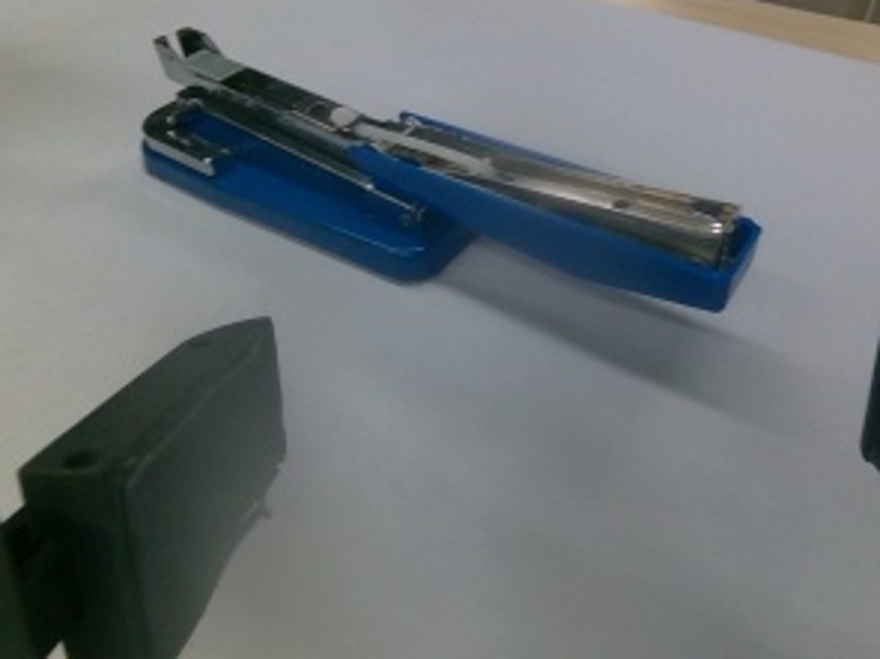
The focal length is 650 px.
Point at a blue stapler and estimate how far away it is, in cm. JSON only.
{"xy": [386, 189], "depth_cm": 19.1}
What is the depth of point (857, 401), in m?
0.159
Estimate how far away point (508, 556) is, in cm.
13.3
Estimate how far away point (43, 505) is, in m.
0.056
